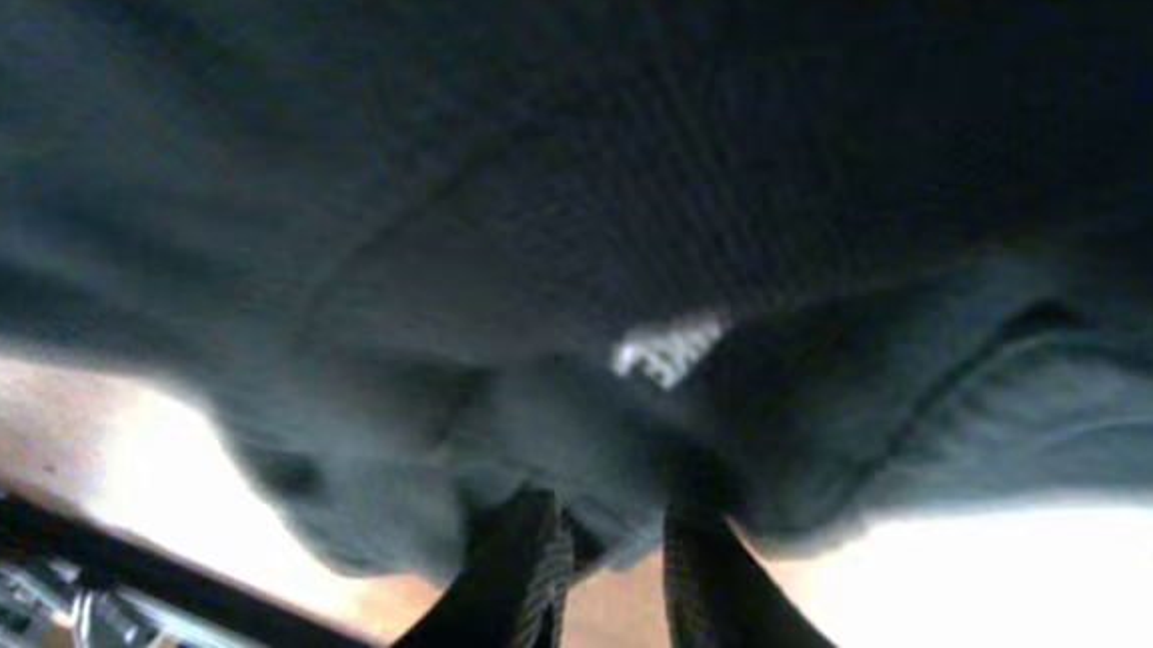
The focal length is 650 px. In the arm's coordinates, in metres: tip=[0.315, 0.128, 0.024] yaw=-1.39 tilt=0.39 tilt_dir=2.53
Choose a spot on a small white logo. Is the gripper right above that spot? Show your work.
Small white logo: pixel (661, 351)
Where the gripper would land: (665, 361)
Offset right in the picture ≈ -0.001 m
Offset up in the picture ≈ 0.002 m
Picture right, in the arm's axes = (cos(yaw), sin(yaw)) = (cos(-1.39), sin(-1.39)) = (0.180, -0.984)
Picture up, in the arm's axes = (-sin(yaw), cos(yaw)) = (0.984, 0.180)
Move = offset right × picture right + offset up × picture up = -0.001 × (0.180, -0.984) + 0.002 × (0.984, 0.180) = (0.002, 0.001) m
Goal = tip + move = (0.315, 0.128) + (0.002, 0.001) = (0.317, 0.129) m
Distance to move = √(0.002² + 0.001²) = 0.002 m
Lined up (within 0.02 m)? 0.002 < 0.02, so yes
